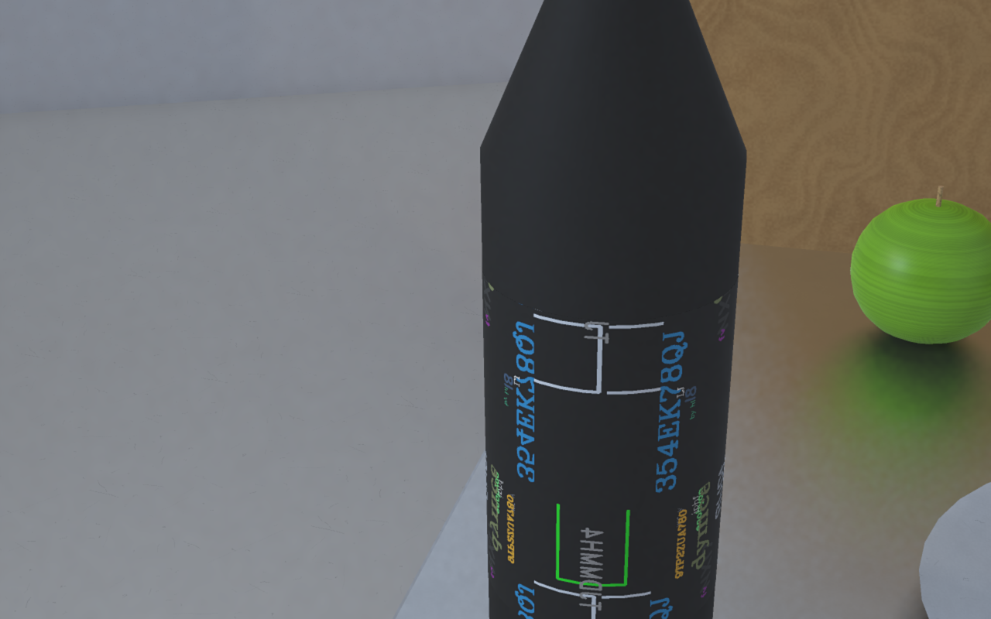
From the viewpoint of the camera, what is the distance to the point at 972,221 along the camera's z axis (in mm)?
634

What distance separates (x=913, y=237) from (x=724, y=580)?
0.740 ft

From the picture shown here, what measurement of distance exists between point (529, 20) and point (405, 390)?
1.997 m

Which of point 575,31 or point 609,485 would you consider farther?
point 609,485

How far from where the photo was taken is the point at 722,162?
351 mm

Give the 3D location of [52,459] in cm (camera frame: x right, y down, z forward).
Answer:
(-72.3, 24.6, 213.0)

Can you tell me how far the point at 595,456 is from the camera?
37.5 cm

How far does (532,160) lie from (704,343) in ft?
0.240

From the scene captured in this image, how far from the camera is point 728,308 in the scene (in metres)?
0.374

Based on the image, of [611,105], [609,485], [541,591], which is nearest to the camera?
[611,105]

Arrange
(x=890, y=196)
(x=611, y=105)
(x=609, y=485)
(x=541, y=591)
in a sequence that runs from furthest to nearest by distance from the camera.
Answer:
(x=890, y=196)
(x=541, y=591)
(x=609, y=485)
(x=611, y=105)

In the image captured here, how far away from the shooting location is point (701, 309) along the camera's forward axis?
363mm

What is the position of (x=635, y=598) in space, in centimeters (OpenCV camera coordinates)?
(4.2, 8.8, 39.7)

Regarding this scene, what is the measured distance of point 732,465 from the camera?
56.4 centimetres

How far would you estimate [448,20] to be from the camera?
3.968m

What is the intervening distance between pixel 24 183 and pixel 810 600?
314.6cm

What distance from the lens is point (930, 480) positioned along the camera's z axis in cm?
55.2

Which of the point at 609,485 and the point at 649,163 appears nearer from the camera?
the point at 649,163

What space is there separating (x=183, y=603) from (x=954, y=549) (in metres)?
1.476

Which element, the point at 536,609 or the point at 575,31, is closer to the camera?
the point at 575,31

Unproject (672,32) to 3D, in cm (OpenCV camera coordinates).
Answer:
(4.6, -7.3, 34.2)

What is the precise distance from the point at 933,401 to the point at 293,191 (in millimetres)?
2735

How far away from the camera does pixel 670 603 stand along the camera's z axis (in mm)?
403
